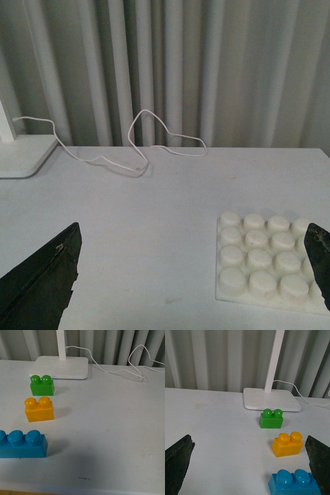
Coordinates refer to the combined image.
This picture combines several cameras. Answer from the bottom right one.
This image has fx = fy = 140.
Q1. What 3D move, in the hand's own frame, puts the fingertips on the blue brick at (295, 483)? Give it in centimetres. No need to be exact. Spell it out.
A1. Nine centimetres right, fifteen centimetres down, six centimetres forward.

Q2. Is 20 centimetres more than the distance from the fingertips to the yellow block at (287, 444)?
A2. Nope.

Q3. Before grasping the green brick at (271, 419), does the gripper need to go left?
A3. Nope.

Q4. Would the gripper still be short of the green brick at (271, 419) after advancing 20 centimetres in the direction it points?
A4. Yep.

